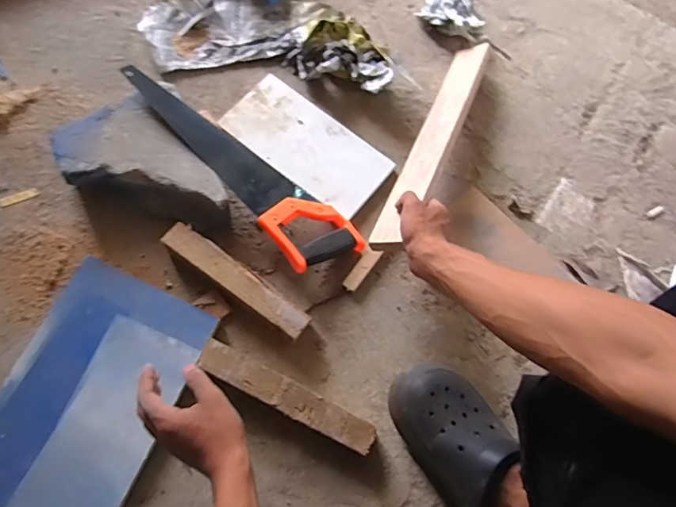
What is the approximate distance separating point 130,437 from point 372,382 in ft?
1.100

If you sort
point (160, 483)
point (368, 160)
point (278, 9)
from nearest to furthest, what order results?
point (160, 483) < point (368, 160) < point (278, 9)

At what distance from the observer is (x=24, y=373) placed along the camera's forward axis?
58.5 centimetres

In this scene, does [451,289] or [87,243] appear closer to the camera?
[451,289]

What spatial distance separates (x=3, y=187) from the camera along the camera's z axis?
0.690m

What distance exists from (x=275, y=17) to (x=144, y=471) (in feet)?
2.568

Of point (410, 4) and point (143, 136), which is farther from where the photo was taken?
point (410, 4)

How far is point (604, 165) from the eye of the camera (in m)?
0.838

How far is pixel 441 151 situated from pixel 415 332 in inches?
10.47

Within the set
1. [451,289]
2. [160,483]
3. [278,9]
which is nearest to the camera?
[451,289]

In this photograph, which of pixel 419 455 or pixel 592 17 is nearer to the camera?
pixel 419 455

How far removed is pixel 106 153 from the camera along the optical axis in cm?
65.1

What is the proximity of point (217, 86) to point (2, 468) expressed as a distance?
65.3 cm

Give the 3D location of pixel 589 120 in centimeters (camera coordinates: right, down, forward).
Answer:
(43.5, -23.2, 86.9)

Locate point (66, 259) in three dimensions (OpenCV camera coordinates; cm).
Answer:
(-40.9, 0.8, 66.8)

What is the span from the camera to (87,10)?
824 millimetres

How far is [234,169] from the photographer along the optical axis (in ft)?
2.244

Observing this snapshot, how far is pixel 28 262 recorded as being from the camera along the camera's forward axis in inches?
25.94

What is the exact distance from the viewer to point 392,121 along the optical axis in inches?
32.54

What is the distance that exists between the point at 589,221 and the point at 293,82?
53.9cm

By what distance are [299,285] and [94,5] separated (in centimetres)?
64.4

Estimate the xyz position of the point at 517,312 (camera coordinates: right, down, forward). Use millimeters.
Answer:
(163, 55, 447)

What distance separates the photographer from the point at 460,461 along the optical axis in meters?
0.578
